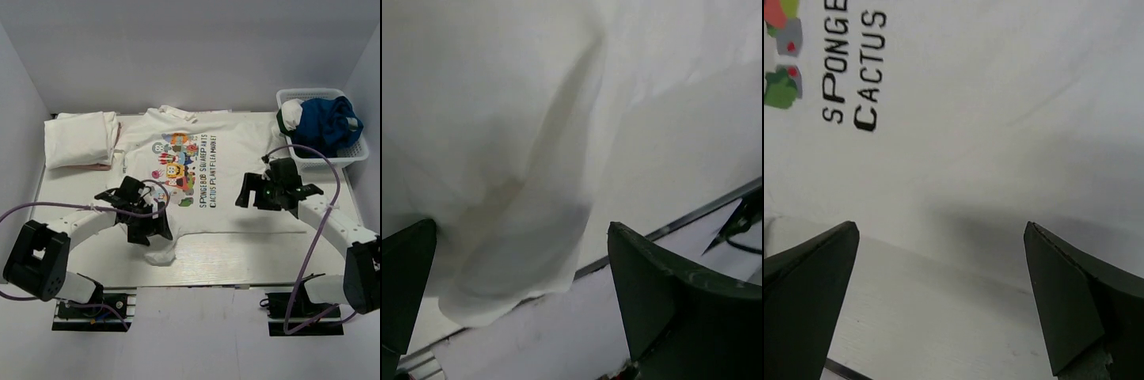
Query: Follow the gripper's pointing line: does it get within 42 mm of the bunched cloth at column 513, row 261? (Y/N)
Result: N.
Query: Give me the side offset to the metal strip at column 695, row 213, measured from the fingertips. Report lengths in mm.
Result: Right by 186 mm.
